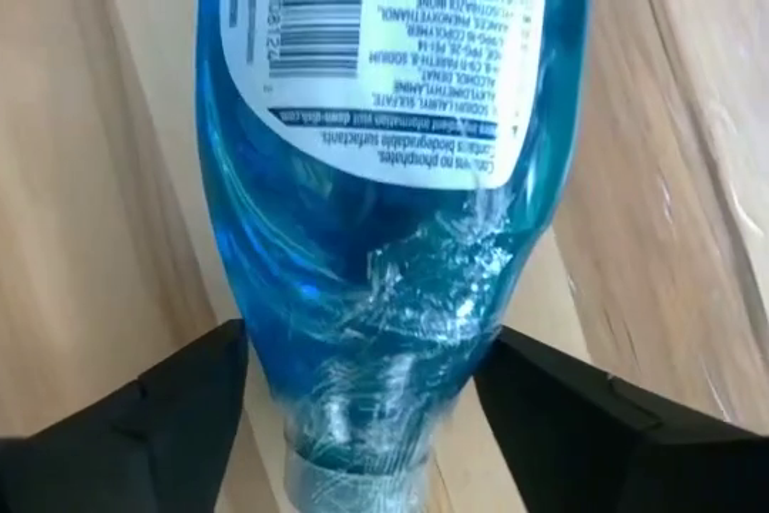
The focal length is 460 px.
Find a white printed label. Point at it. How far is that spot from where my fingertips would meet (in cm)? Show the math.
Where the fingertips would meet: pixel (367, 335), depth ≈ 10.9 cm
White printed label: pixel (388, 83), depth ≈ 6.8 cm
Ahead = object depth − fingertip depth = 6.8 − 10.9 = -4.1 cm
Right of the fingertips ≈ -0.1 cm
Down from the fingertips ≈ -4.4 cm
Straight-line distance = √(ahead² + right² + down²) = √((-4.1)² + (-0.1)² + (-4.4)²) = 6.0 cm
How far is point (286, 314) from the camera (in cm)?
7.9
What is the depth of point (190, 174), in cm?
11.7
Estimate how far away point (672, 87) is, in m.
0.113
